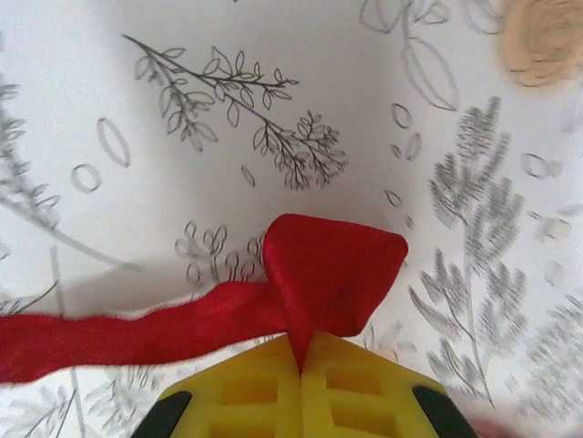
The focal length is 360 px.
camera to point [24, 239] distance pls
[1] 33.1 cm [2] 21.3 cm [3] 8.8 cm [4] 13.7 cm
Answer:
3
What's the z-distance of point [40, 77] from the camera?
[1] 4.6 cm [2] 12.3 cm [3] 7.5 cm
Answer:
3
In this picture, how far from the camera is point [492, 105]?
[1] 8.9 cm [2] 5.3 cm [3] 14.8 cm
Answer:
1
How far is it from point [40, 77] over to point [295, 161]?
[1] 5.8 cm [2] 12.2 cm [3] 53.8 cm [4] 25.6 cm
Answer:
1
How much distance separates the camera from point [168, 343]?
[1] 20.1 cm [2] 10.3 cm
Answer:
2
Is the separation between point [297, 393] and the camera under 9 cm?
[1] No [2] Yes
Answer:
2
